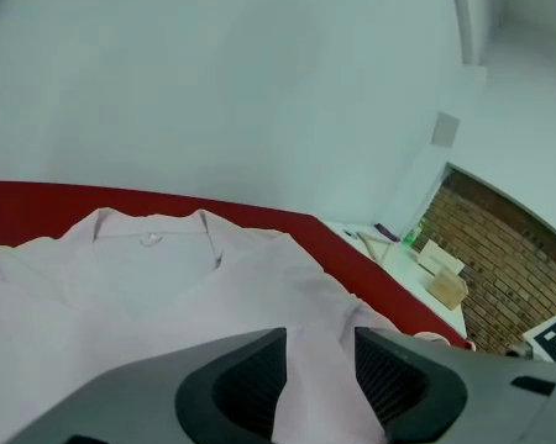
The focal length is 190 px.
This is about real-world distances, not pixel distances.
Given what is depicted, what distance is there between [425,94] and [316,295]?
108.3cm

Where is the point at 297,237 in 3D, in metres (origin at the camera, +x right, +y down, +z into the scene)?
(0.045, 0.037, 0.446)

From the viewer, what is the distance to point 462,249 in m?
0.888

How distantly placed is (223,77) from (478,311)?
175.7 centimetres

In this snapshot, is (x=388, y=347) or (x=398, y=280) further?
(x=398, y=280)

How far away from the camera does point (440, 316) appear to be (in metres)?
0.342

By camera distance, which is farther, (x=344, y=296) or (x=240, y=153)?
(x=240, y=153)

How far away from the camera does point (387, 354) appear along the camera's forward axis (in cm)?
5.5

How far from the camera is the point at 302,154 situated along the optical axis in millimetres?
525

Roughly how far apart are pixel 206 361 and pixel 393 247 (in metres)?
0.929

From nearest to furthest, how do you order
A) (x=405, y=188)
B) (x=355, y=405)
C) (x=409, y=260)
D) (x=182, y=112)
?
1. (x=355, y=405)
2. (x=182, y=112)
3. (x=409, y=260)
4. (x=405, y=188)

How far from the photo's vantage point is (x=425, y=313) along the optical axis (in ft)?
1.081

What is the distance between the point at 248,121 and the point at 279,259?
0.311 metres

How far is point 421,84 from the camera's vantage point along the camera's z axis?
23.84 inches

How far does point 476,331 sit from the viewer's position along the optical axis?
0.706 m

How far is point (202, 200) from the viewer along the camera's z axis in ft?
1.395

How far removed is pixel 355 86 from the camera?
477 millimetres

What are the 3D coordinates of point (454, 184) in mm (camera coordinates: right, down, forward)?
(1241, -311, 973)

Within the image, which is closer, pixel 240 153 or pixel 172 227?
pixel 172 227

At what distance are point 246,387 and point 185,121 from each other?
1.352ft

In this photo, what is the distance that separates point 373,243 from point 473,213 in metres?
0.971

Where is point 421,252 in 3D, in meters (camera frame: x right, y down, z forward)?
(0.665, 0.134, 0.699)

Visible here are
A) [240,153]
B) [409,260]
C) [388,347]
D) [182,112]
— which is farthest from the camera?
[409,260]
